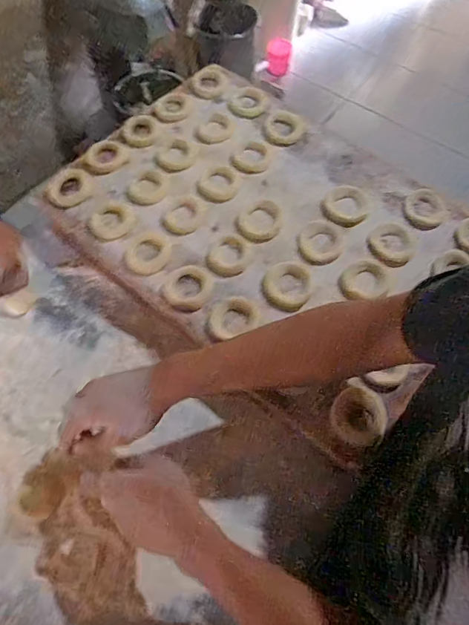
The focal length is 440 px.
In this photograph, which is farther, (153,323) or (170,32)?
(170,32)

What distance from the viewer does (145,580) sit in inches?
19.56

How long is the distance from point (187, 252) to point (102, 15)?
4.572ft

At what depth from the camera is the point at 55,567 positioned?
19.78 inches

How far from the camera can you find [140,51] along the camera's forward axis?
1.716 metres

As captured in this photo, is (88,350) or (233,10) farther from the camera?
(233,10)

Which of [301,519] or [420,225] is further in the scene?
[420,225]

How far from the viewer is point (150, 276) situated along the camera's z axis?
2.027ft

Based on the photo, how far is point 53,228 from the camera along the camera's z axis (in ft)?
2.196

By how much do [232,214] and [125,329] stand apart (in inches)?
9.22

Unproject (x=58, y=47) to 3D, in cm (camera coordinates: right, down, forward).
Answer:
(-66.8, -100.6, 165.7)

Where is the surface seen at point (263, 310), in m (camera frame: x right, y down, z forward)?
(0.040, -0.003, 0.592)

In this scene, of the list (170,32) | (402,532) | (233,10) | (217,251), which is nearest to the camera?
(402,532)

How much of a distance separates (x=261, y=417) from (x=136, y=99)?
1799mm

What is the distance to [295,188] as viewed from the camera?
690 mm

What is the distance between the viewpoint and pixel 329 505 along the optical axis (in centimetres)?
51.2

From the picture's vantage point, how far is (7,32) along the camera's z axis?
5.175 ft

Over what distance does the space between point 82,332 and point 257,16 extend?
1.879 m

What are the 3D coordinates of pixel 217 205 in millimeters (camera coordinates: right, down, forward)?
(-25, -162, 666)

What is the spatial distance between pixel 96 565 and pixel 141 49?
5.869 feet

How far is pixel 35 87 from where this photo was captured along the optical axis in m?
1.771

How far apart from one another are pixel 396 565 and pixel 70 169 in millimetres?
691

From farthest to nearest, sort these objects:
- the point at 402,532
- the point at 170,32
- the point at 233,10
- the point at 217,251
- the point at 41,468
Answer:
1. the point at 233,10
2. the point at 170,32
3. the point at 217,251
4. the point at 41,468
5. the point at 402,532
